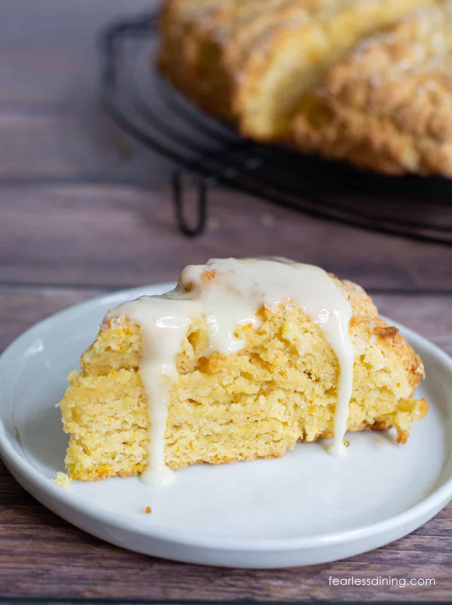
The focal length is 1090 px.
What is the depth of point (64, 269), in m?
0.425
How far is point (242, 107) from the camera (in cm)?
46.8
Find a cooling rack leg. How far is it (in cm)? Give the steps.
Location: (199, 207)
Opposite edges: (182, 170), (193, 236)
Size in pixels = sqrt((193 - 182)^2 + (236 - 170)^2) = 67 px
Real size: about 2.9 cm
Depth = focal length * real size / size in pixels = 1090 * 2.9 / 67 = 47.2 cm
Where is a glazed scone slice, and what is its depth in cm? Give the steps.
Location: (238, 389)
Opposite edges: (62, 416), (419, 362)
Size in pixels = sqrt((419 - 62)^2 + (416 - 362)^2) = 361 px
Real size: about 10.0 cm
Depth = focal length * real size / size in pixels = 1090 * 10.0 / 361 = 30.2 cm
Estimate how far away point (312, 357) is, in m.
0.300
